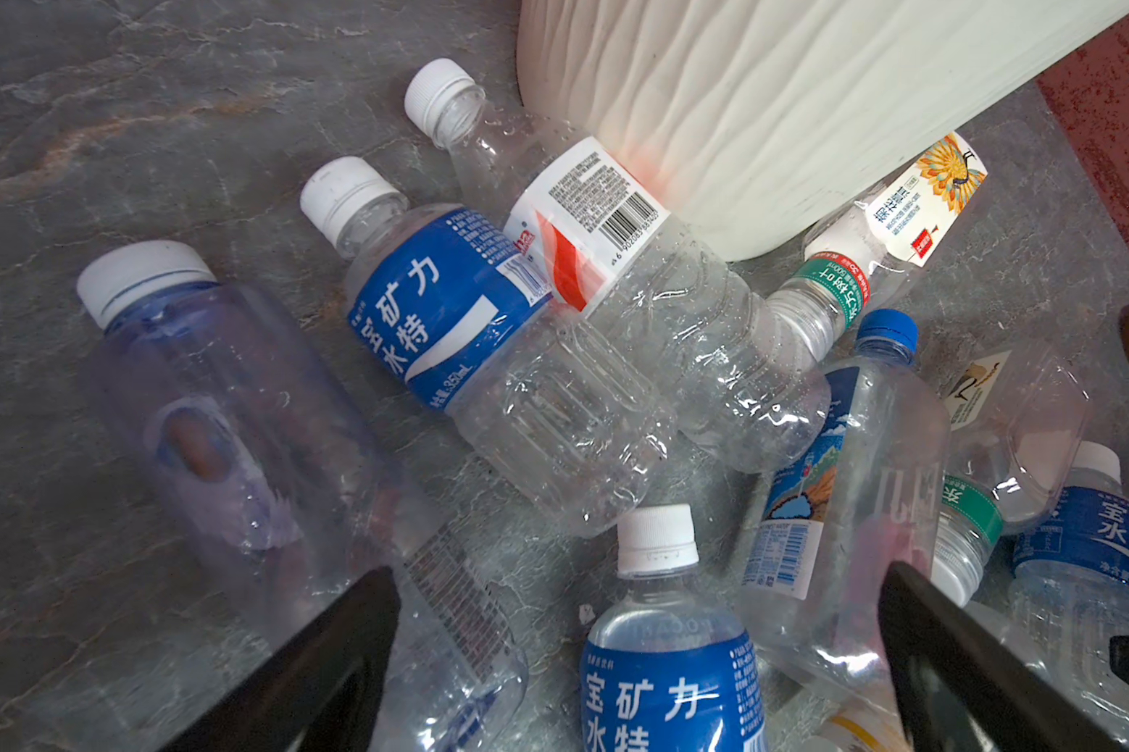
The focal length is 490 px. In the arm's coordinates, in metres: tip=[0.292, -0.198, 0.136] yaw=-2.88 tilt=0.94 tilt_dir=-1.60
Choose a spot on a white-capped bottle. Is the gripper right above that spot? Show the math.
White-capped bottle: pixel (631, 270)
Going straight down, the gripper lands at: (520, 571)
Error right in the picture ≈ 0.025 m
Error up in the picture ≈ 0.104 m
Picture right, in the arm's axes = (cos(yaw), sin(yaw)) = (cos(-2.88), sin(-2.88)) = (-0.966, -0.259)
Picture up, in the arm's axes = (-sin(yaw), cos(yaw)) = (0.259, -0.966)
Move = error right × picture right + error up × picture up = 0.025 × (-0.966, -0.259) + 0.104 × (0.259, -0.966) = (0.003, -0.107) m
Target = tip + move = (0.292, -0.198) + (0.003, -0.107) = (0.295, -0.305) m
Distance to move = √(0.003² + (-0.107)²) = 0.107 m
Lined up (within 0.02 m)? 0.107 ≥ 0.02, so no
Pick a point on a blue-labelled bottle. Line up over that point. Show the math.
Blue-labelled bottle: pixel (452, 312)
Going straight down, the gripper lands at: (520, 571)
Error right in the picture ≈ -0.040 m
Error up in the picture ≈ 0.076 m
Picture right, in the arm's axes = (cos(yaw), sin(yaw)) = (cos(-2.88), sin(-2.88)) = (-0.966, -0.259)
Picture up, in the arm's axes = (-sin(yaw), cos(yaw)) = (0.259, -0.966)
Move = error right × picture right + error up × picture up = -0.040 × (-0.966, -0.259) + 0.076 × (0.259, -0.966) = (0.058, -0.063) m
Target = tip + move = (0.292, -0.198) + (0.058, -0.063) = (0.350, -0.261) m
Distance to move = √(0.058² + (-0.063)²) = 0.086 m
Lined up already (within 0.02 m)? 0.086 ≥ 0.02, so no
